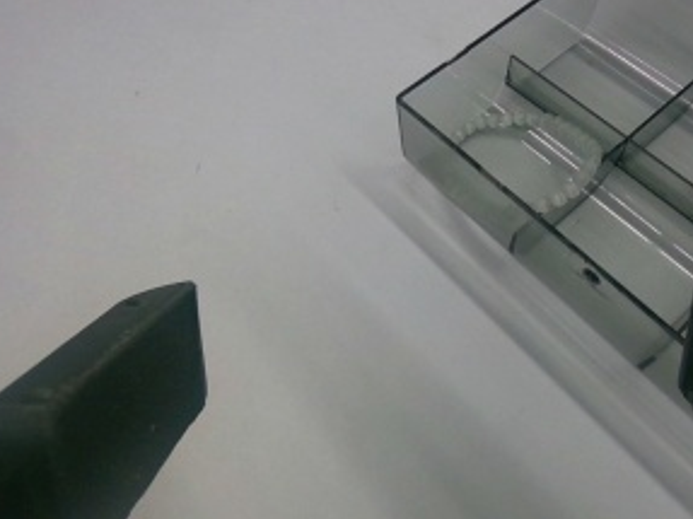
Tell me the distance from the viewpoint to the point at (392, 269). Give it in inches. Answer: 8.1 in from the camera.
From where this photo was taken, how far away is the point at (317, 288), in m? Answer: Around 0.207 m.
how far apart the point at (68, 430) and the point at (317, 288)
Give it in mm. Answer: approx 146 mm
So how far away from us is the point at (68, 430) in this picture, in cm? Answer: That's 6.3 cm.
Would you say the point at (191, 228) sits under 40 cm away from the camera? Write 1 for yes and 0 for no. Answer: 1
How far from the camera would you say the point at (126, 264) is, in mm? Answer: That's 225 mm.
